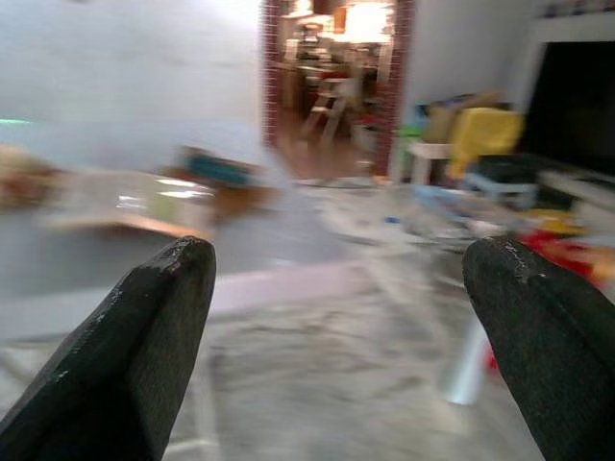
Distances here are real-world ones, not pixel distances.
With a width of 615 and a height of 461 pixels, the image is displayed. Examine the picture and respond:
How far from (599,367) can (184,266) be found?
0.075m

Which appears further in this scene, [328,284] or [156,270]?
[328,284]

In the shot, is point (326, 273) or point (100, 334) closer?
point (100, 334)

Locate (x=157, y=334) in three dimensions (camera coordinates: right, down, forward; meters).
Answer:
(-0.025, 0.018, 0.064)

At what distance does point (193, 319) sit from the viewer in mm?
84

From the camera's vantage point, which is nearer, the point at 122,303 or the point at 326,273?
the point at 122,303

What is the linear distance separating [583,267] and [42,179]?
1047mm

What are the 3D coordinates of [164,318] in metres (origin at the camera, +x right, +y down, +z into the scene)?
(-0.025, 0.016, 0.067)

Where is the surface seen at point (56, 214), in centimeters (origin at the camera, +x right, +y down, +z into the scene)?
(-27.3, -1.3, 41.8)

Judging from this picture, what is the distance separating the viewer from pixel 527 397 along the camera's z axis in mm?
76

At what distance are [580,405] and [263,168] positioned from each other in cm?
71.3

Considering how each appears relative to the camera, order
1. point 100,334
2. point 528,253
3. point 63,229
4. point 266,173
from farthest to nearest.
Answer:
point 266,173
point 63,229
point 528,253
point 100,334

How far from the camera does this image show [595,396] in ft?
0.199

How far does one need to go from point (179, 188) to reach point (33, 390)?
48.4 centimetres

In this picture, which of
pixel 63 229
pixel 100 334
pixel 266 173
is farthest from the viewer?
pixel 266 173

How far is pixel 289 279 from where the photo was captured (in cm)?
43.4

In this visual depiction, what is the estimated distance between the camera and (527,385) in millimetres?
75

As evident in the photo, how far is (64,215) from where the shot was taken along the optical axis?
41.6cm

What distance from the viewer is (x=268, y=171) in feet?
2.422

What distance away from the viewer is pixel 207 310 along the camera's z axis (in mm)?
98

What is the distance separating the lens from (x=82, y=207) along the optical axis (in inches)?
16.96

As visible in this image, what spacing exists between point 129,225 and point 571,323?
0.432m

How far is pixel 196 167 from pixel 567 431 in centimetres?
55.1
